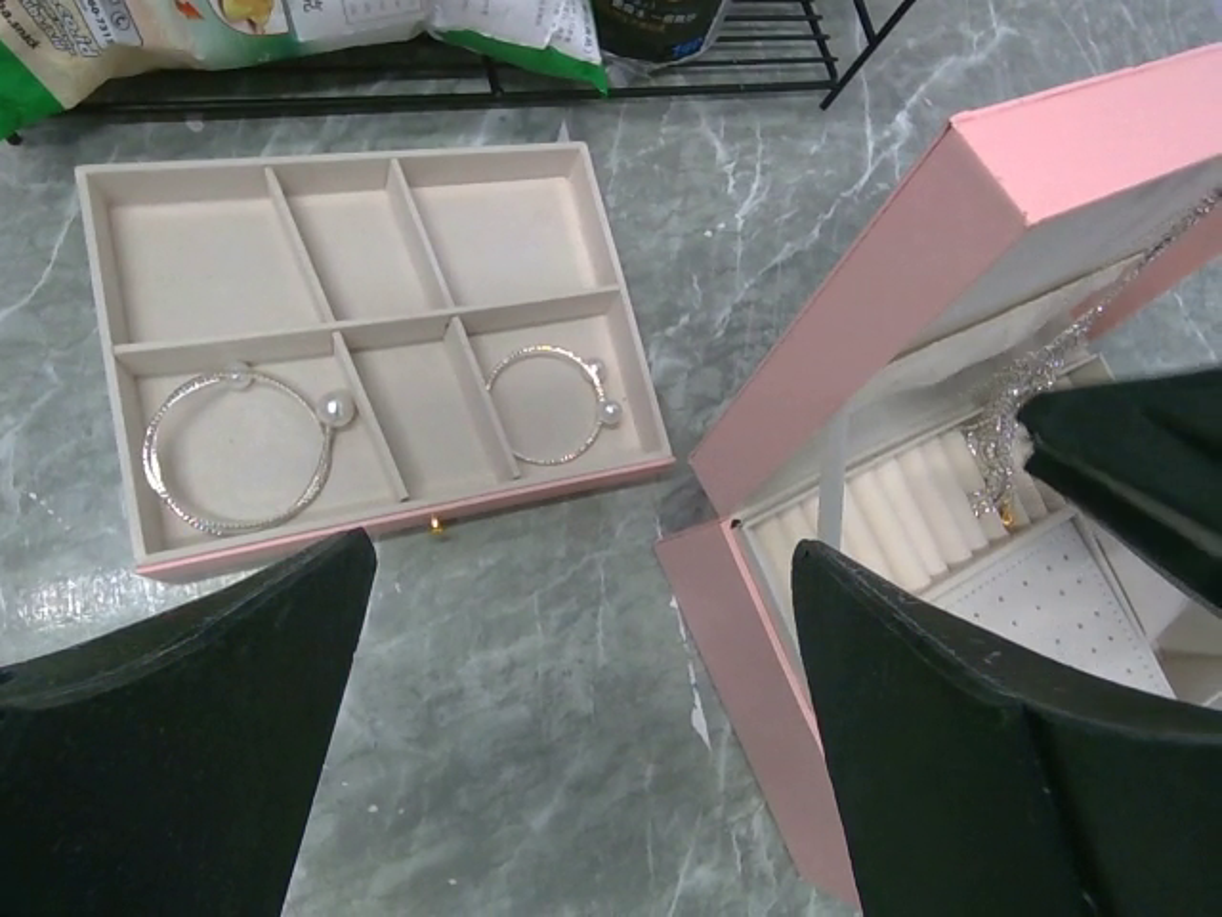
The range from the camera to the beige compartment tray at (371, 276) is 34.6cm.
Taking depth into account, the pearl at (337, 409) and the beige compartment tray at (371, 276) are 6.9cm apart.
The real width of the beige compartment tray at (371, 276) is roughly 21.9cm.
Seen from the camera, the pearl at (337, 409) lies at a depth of 32.1cm.
